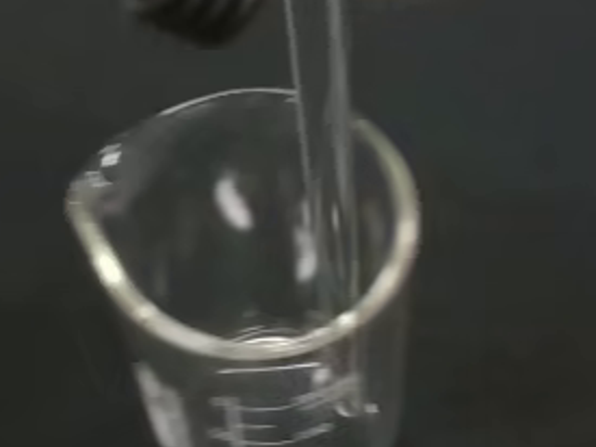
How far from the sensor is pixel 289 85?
0.422 meters

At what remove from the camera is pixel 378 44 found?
43.0 cm

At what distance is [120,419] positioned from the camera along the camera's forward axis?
0.357 metres

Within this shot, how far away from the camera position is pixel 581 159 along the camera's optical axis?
401 millimetres

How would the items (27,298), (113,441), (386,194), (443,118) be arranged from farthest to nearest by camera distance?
(443,118), (27,298), (113,441), (386,194)

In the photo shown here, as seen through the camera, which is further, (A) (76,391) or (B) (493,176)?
(B) (493,176)

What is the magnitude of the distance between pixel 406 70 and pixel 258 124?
0.450ft

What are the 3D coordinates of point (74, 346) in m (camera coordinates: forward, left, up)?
(0.371, 0.063, -0.035)

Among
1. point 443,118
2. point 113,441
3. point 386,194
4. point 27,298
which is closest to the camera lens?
point 386,194

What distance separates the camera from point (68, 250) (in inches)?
15.32

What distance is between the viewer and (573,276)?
0.377 m

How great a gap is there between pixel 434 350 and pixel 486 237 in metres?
0.041

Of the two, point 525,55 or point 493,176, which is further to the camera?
point 525,55

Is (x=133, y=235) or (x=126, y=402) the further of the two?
(x=126, y=402)

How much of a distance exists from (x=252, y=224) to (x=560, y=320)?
10.2 cm

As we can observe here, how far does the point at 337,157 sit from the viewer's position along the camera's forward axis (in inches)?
11.56

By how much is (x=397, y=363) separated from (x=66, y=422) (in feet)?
0.332

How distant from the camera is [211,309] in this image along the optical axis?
33.9 cm

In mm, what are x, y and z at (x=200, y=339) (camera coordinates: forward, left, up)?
(263, 20, -23)

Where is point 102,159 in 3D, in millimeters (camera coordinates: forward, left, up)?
(290, 43, 14)

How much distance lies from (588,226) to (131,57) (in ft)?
0.510

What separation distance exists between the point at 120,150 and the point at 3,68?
15.6 cm

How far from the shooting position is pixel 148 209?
0.297 metres
